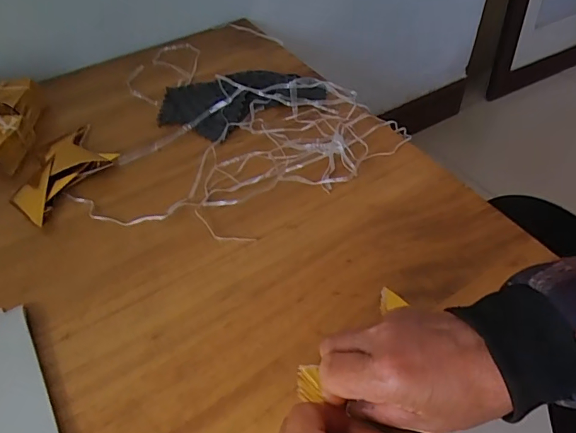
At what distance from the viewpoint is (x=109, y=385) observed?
1.123 ft

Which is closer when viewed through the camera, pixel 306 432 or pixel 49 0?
pixel 306 432

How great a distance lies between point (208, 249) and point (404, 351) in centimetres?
23.2

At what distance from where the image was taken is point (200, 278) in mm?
403

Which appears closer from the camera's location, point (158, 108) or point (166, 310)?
point (166, 310)

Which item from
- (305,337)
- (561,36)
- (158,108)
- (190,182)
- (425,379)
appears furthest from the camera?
(561,36)

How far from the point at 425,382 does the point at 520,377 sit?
52 mm

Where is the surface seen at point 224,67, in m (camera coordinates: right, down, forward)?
(-0.091, -0.212, 0.625)

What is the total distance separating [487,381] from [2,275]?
41.7 cm

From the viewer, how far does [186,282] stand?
40.1cm

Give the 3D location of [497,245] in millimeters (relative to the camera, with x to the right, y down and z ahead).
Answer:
(195, 27, 407)

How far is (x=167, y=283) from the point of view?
40.1cm

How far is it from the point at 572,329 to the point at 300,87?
408 millimetres

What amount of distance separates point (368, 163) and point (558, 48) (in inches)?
48.64

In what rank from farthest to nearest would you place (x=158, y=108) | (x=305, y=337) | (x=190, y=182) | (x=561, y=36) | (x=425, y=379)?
(x=561, y=36) → (x=158, y=108) → (x=190, y=182) → (x=305, y=337) → (x=425, y=379)

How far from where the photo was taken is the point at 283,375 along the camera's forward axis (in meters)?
0.340

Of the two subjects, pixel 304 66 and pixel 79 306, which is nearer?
pixel 79 306

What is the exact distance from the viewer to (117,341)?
1.202 ft

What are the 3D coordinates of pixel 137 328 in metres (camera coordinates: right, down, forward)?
(-0.129, 0.096, 0.373)

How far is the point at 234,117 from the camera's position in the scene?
0.535 m

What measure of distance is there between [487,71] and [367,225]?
4.787 ft

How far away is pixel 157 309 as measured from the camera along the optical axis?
38.5cm

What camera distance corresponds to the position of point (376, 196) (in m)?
0.459
